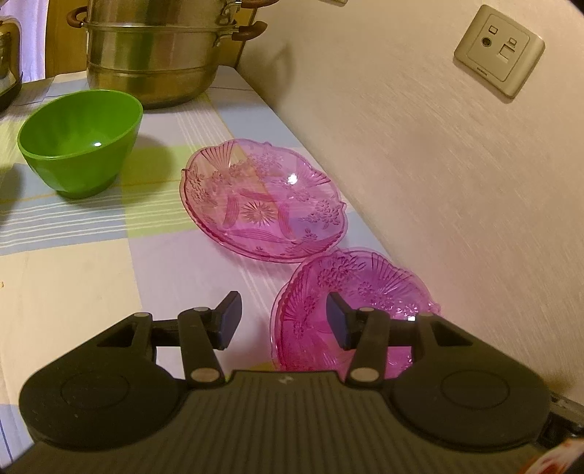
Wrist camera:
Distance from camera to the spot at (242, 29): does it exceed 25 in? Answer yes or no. No.
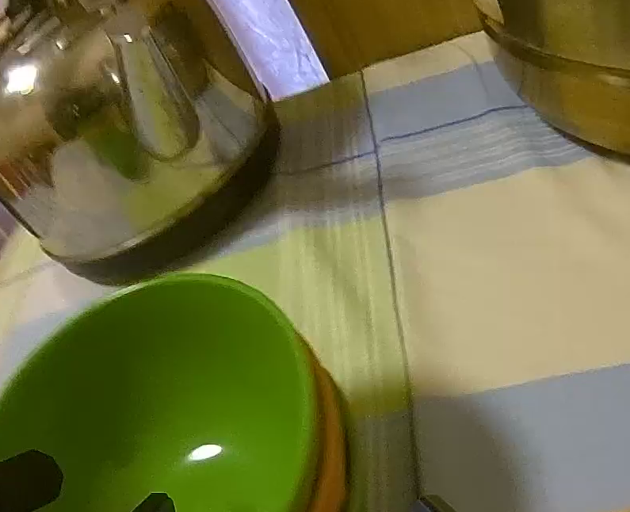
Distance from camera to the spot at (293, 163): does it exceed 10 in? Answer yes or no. Yes.
